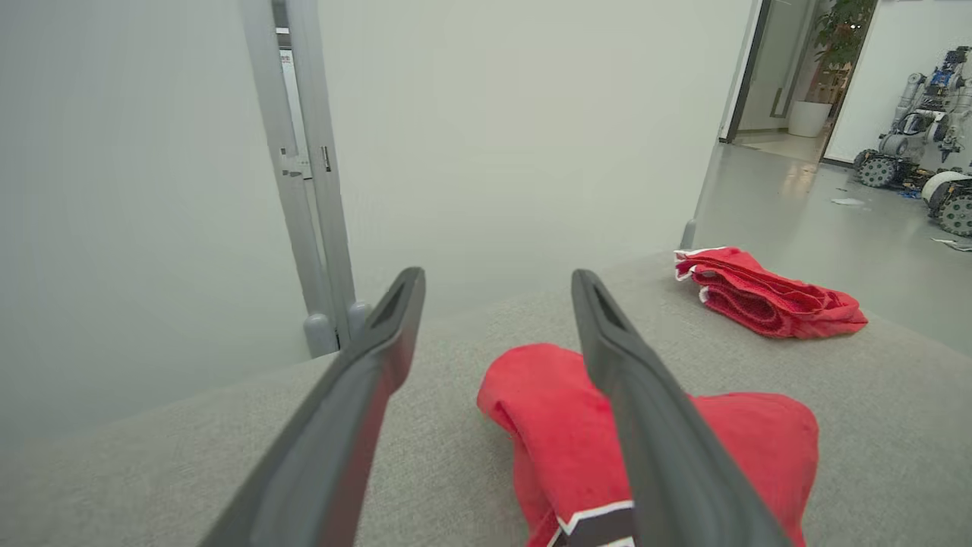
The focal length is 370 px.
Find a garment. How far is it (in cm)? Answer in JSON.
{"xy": [774, 305], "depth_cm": 35.5}
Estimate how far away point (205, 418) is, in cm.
26.5
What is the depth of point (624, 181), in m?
0.86
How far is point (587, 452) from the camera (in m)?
0.17
